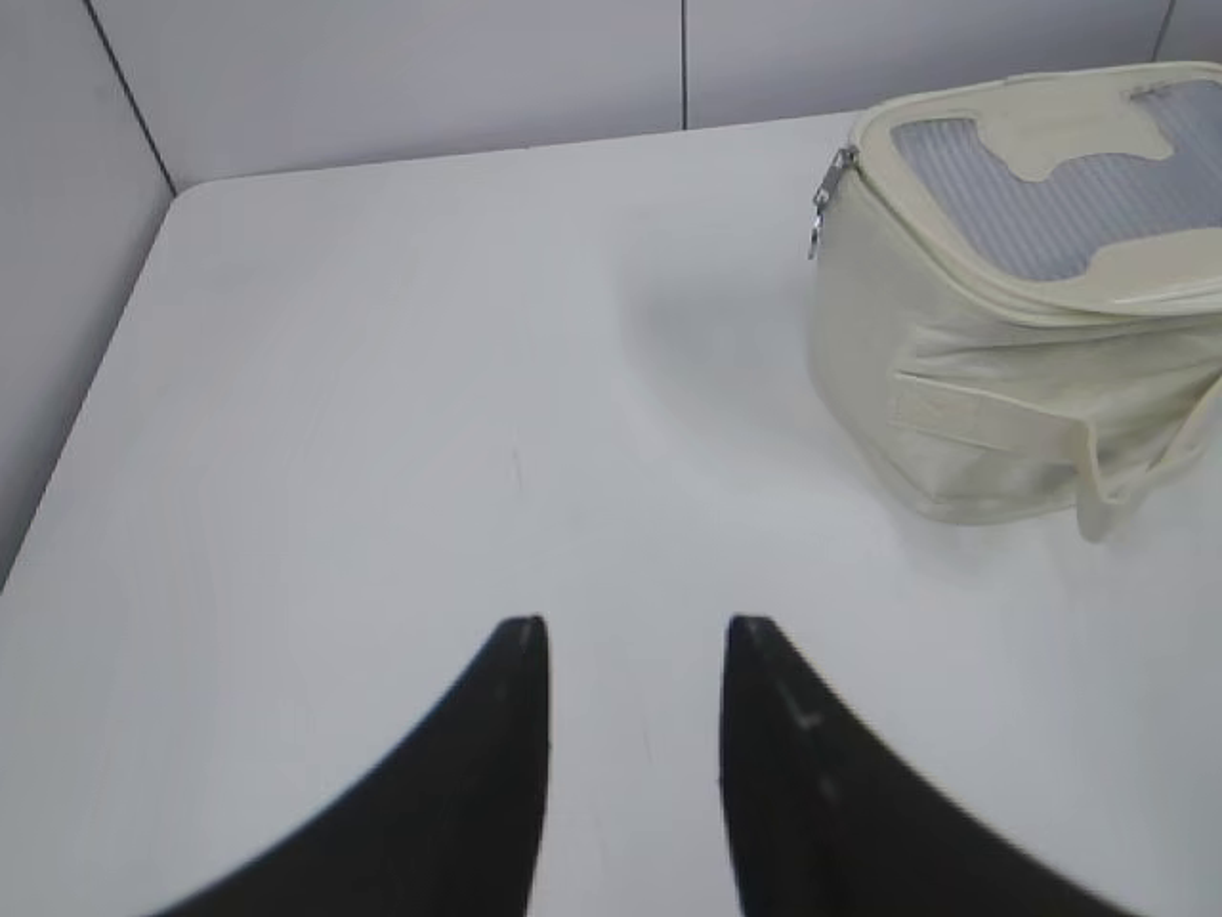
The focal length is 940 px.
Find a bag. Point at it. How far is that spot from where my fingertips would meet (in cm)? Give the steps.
Where the fingertips would meet: pixel (632, 704), depth: about 12.0 cm
Bag: pixel (993, 409), depth: about 38.6 cm
Forward = object depth - fingertip depth = 38.6 - 12.0 = 26.6 cm
Right of the fingertips: about 15.4 cm
Down from the fingertips: about -4.3 cm
Total distance = sqrt(forward^2 + right^2 + down^2) = sqrt(26.6^2 + 15.4^2 + (-4.3)^2) = 31.0 cm
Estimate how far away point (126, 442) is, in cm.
51.1
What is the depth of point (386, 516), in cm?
46.2
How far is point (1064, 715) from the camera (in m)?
0.370
